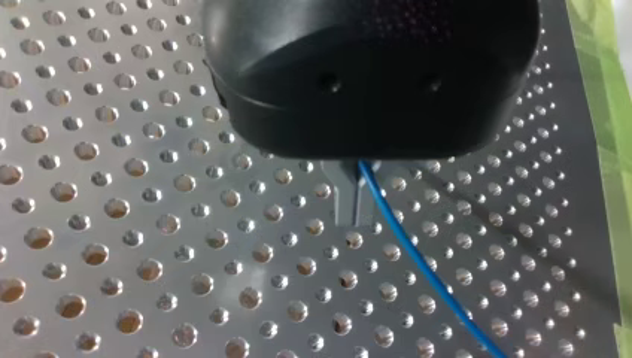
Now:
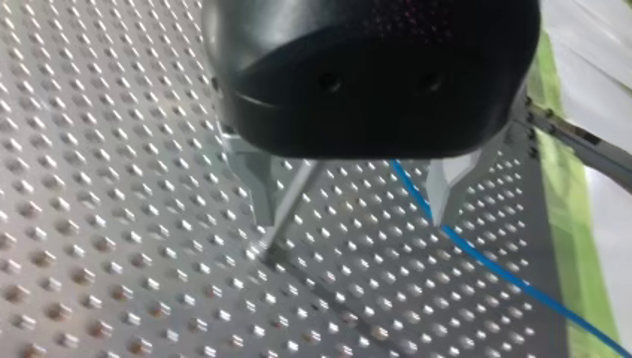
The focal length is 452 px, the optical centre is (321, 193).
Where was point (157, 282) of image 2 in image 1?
[152, 106]
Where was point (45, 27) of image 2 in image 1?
out of view
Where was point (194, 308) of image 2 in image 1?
[199, 132]
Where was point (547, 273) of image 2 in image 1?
[576, 96]
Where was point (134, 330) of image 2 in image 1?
[135, 154]
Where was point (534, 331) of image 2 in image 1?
[566, 151]
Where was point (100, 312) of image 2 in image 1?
[91, 137]
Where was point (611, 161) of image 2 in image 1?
out of view
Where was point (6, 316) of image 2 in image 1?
out of view
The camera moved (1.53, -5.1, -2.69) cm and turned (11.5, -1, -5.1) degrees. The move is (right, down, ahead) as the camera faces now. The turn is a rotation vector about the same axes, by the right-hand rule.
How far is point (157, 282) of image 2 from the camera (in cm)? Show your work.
Match in image 1: (152, 106)
Lens distortion: small
Corrected for the turn = (152, 106) rotated by (-11.5, 1, 5.1) degrees = (169, 184)
Disparity in y = 184 - 282 = -98 px
Pixels from centre = 184 - 193 = -9 px
Depth = (focal length · move down - pixels from centre · move ahead) / disparity = (452 · (-5.1) - (-9) · (-2.69)) / (-98) = (-2305.2 - 24.21) / (-98) = -2329.41 / (-98) = 23.8 cm
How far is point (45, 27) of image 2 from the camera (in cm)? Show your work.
Match in image 1: out of view, so can't triangulate
Depth by eye ≈ 30.6 cm
